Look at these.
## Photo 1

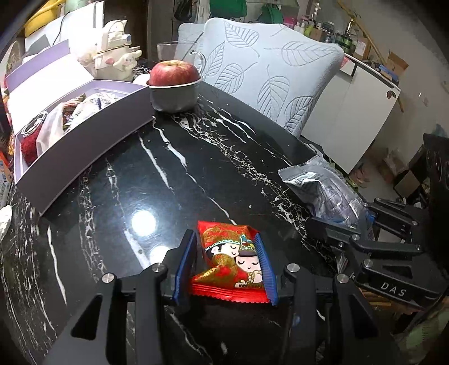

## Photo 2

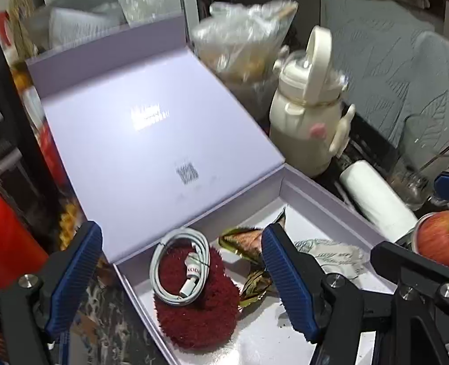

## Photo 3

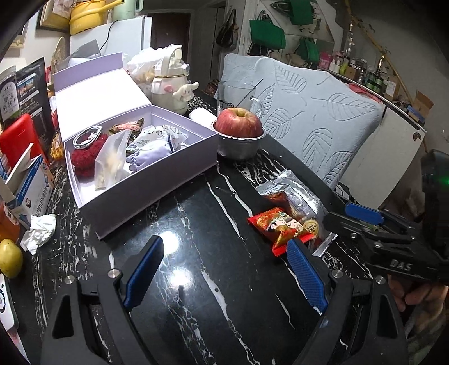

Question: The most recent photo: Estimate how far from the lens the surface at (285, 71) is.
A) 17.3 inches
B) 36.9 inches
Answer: A)

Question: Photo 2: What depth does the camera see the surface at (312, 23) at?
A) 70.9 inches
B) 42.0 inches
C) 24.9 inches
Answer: A)

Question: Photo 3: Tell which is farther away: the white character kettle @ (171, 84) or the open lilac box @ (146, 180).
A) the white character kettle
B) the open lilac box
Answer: A)

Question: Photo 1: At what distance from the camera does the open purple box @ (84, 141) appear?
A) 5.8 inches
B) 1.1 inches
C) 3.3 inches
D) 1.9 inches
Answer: A)

